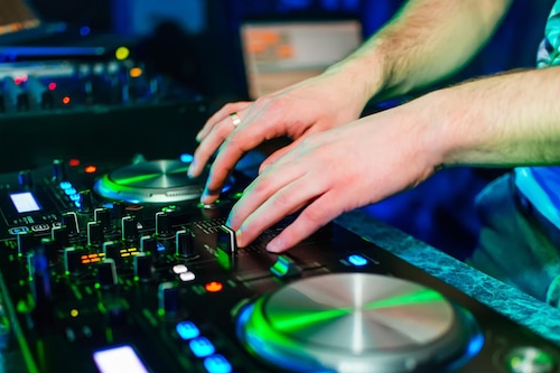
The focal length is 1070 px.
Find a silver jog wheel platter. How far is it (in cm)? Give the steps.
Pixel: (353, 327)
Edge pixels: (236, 327), (472, 329)
Span in the image = √((472 - 236)² + (329 - 327)²) = 236 px
Physical span ≈ 15.0 cm
Distance = focal length × physical span / span in the image = 1070 × 15.0 / 236 = 68.0 cm
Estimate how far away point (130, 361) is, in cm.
67.9
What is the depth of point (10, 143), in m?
1.173
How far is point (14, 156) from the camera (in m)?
1.177
